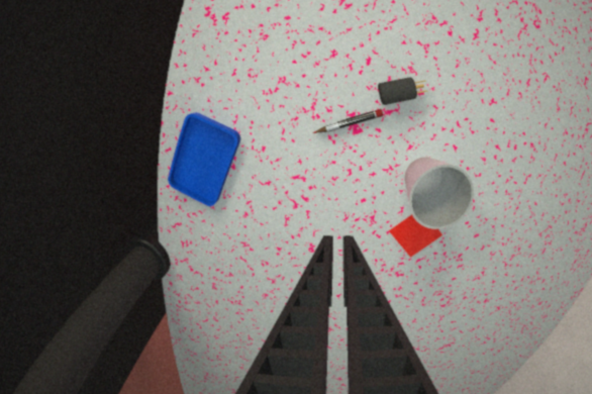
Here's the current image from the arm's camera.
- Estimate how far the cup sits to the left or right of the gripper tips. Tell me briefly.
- 5.5 inches right or so.
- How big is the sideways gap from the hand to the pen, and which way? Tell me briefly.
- Estimate: 0.6 inches right.
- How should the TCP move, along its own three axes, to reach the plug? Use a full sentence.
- Move the gripper 2.9 inches right, 2.0 inches up and 9.9 inches forward.
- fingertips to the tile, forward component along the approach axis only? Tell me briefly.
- Roughly 10.7 inches.
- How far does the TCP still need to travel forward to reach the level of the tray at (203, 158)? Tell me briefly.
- Close to 10.7 inches.
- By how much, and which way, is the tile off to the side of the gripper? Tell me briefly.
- Something like 4.5 inches right.
